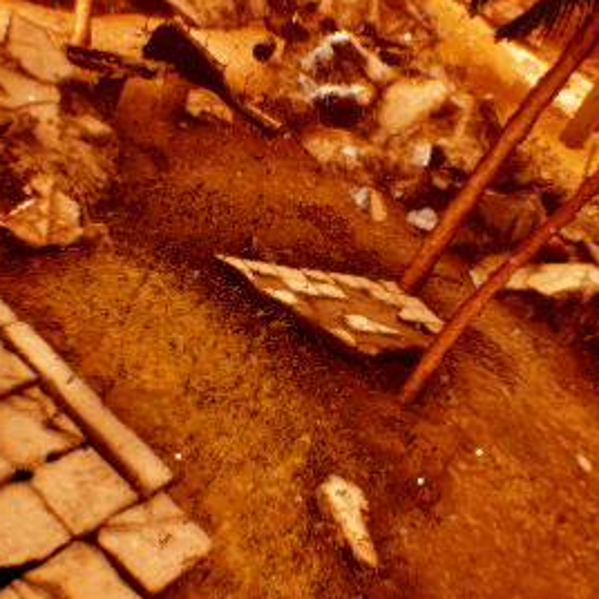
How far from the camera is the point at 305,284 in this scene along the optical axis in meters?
12.1

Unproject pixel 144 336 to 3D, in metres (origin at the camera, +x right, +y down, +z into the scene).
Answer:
(-1.97, 0.47, 9.06)

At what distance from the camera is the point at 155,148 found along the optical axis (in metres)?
14.8

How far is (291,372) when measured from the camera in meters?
10.1

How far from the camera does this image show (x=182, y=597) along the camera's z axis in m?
6.54

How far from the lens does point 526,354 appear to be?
13943 mm

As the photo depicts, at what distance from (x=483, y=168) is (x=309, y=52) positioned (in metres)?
10.8

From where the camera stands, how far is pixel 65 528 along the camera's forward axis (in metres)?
6.46

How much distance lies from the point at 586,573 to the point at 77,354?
7.72 m

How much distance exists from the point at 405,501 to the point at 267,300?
3.70 meters

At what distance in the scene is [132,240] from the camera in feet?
39.5

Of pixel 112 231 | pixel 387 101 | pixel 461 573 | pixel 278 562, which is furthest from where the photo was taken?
pixel 387 101

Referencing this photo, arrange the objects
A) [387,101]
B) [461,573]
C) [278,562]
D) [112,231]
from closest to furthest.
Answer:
[278,562] → [461,573] → [112,231] → [387,101]

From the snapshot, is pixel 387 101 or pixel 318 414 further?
pixel 387 101

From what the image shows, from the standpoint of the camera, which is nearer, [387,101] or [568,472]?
[568,472]

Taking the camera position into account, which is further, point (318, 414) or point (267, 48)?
point (267, 48)

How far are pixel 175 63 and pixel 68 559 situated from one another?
12972 mm

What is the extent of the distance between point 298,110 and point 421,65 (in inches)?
166

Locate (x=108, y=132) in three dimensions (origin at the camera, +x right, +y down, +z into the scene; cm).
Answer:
(-364, -317, 1361)

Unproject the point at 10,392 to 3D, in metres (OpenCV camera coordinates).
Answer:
(-2.94, 0.94, 7.27)

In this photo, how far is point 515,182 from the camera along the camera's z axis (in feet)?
57.3

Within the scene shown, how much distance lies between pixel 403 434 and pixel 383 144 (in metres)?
10.0

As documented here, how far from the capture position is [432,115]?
18901 millimetres
